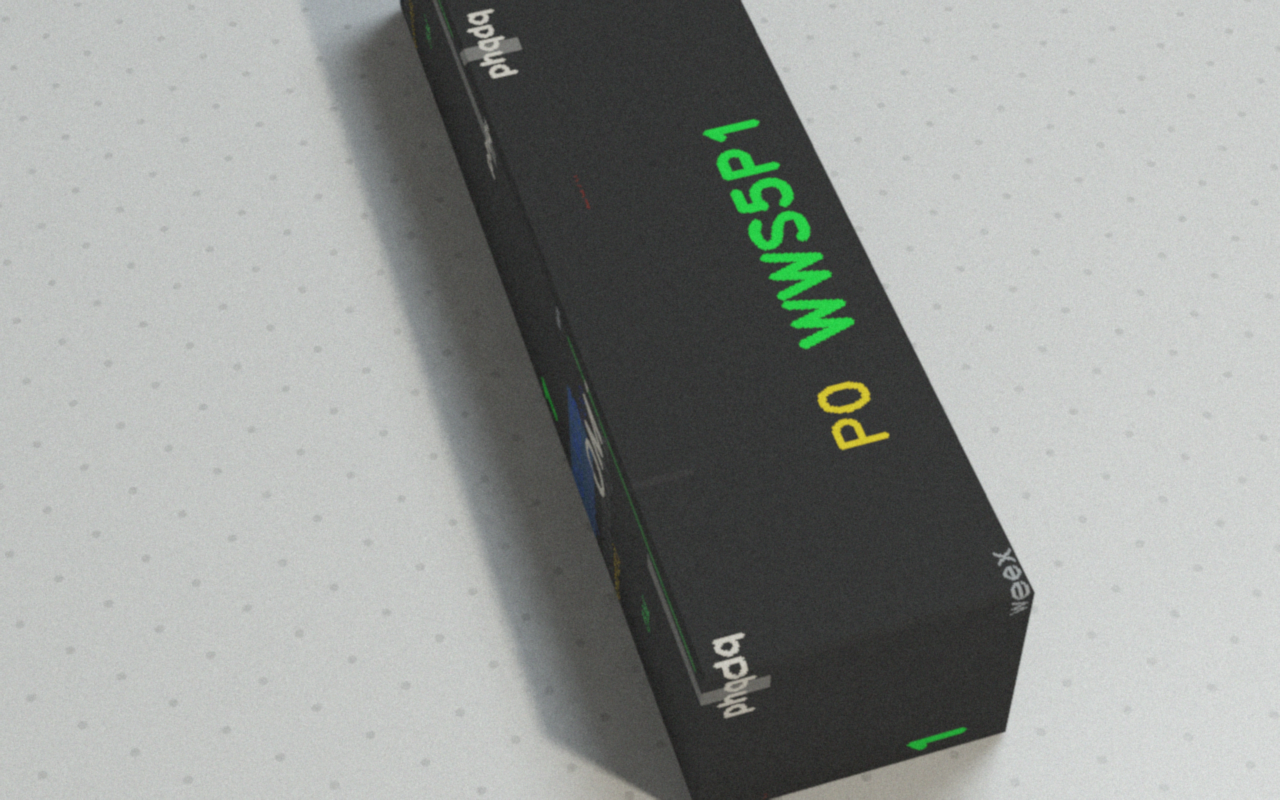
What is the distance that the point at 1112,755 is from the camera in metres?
0.372

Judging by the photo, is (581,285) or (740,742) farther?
(581,285)

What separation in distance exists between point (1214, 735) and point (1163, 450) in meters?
0.055

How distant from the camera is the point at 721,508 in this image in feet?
1.156

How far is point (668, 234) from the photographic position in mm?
385

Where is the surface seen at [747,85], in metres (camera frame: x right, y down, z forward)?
(0.018, -0.053, 0.406)

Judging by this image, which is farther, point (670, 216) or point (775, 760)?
point (670, 216)

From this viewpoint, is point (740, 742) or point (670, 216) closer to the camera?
point (740, 742)

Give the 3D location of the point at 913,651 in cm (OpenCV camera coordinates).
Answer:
(3.9, 3.6, 34.6)

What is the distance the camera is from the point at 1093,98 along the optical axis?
460 millimetres

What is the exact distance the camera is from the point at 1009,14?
47.4 cm

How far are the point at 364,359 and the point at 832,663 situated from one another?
4.68 inches

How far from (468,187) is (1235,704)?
16.5 cm

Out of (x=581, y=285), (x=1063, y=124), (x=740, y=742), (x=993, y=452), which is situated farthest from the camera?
(x=1063, y=124)

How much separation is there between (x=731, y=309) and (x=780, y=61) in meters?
0.105

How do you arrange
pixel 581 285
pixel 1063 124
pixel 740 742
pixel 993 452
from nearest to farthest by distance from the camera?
pixel 740 742
pixel 581 285
pixel 993 452
pixel 1063 124

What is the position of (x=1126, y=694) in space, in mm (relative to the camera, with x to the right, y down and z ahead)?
(76, 46, 379)

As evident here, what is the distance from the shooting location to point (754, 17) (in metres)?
0.474

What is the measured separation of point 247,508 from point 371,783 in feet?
0.187

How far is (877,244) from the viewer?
43.7 centimetres

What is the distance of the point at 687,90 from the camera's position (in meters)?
0.405

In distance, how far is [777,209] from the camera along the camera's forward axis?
388 millimetres

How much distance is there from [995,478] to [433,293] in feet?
0.343
